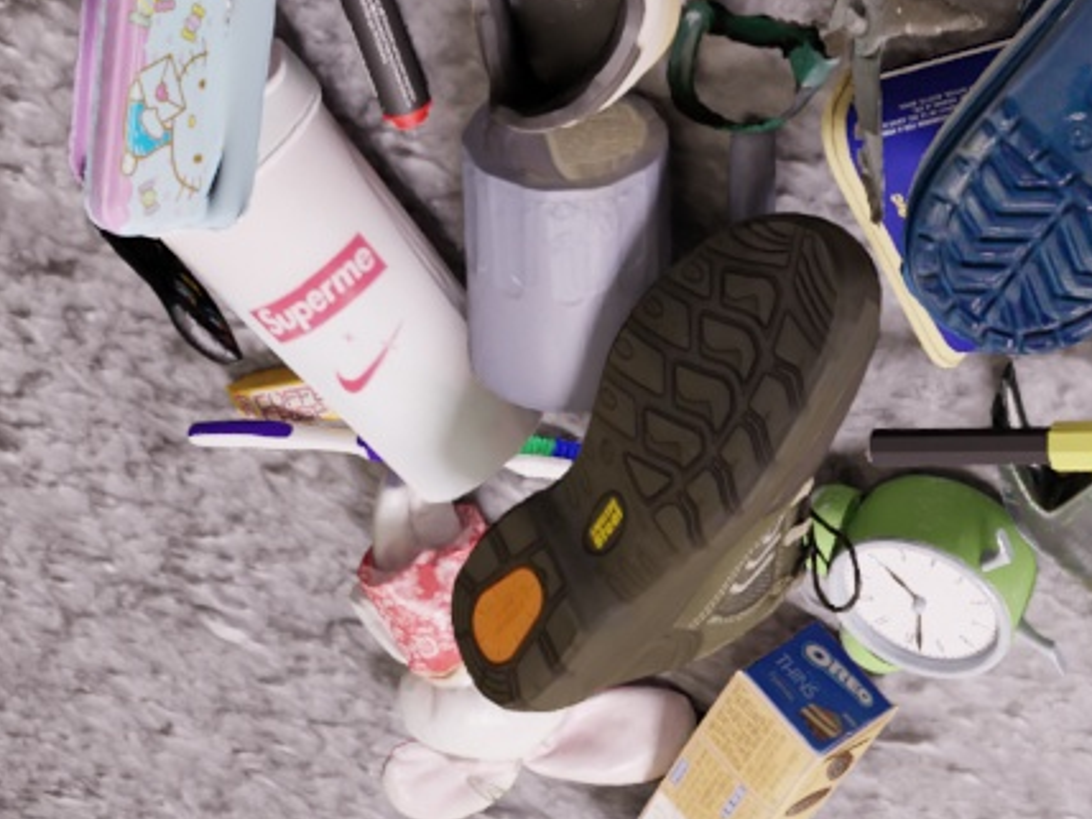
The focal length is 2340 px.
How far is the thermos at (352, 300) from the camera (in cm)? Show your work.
Opposite edges: (270, 55), (533, 435)
Real size parallel to the image plane ≈ 19.0 cm
Apparent size = √((533 − 270)² + (435 − 55)²) = 462 px
Depth = focal length × real size ÷ apparent size = 2340 × 19.0 ÷ 462 = 96.2 cm
